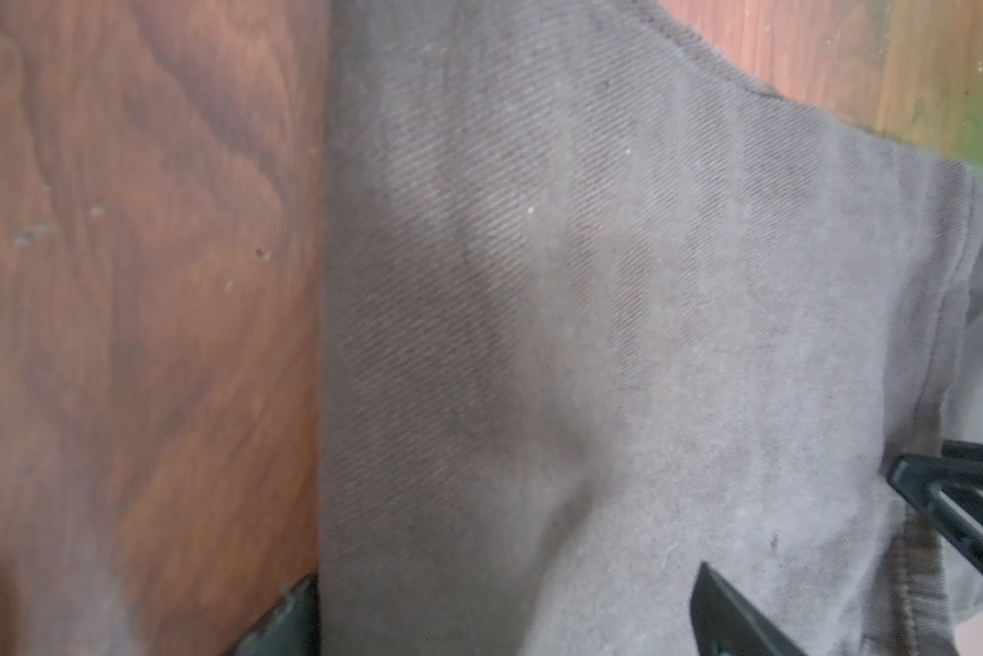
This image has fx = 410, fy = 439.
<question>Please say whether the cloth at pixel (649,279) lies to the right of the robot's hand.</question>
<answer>Yes.</answer>
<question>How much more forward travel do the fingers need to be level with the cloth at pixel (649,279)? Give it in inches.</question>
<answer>Around 2.0 in.</answer>
